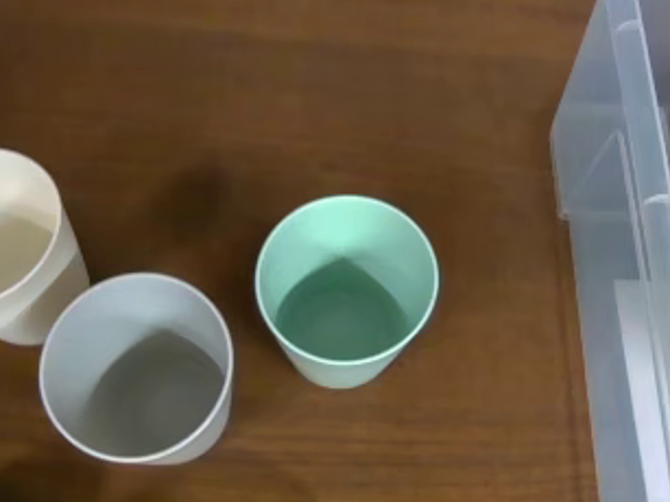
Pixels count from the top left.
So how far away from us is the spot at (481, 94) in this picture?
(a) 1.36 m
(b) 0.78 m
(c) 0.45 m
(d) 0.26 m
(c) 0.45 m
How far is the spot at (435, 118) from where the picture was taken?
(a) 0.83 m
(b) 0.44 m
(b) 0.44 m
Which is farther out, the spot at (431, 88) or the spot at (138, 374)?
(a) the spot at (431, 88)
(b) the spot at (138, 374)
(a) the spot at (431, 88)
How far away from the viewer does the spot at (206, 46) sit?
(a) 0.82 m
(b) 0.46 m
(b) 0.46 m
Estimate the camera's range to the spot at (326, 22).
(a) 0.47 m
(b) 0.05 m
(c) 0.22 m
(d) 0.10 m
(a) 0.47 m
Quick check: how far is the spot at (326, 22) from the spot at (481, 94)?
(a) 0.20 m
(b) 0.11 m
(b) 0.11 m
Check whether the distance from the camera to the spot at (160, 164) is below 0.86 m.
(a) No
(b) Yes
(b) Yes
